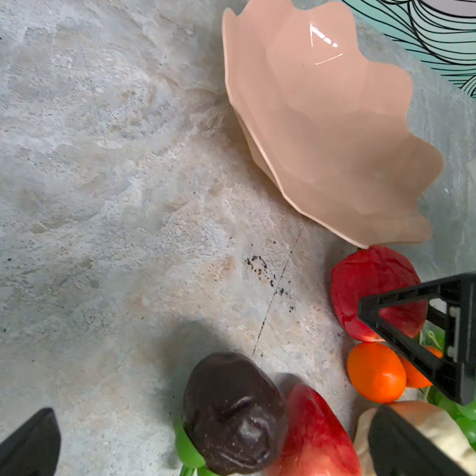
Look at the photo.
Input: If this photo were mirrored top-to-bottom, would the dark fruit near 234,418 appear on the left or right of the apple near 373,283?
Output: left
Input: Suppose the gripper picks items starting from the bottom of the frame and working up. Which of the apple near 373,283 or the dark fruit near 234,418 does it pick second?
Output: the apple
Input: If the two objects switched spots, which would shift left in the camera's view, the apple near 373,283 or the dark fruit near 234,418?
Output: the apple
